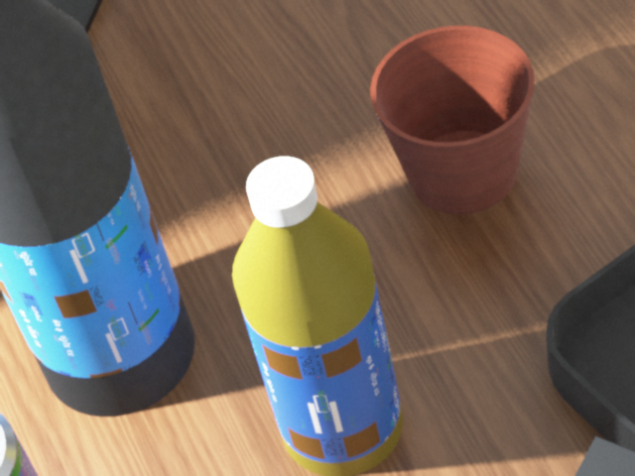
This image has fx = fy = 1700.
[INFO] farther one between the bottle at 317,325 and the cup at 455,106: The cup
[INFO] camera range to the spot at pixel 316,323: 79 centimetres
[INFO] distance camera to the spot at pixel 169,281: 91 centimetres
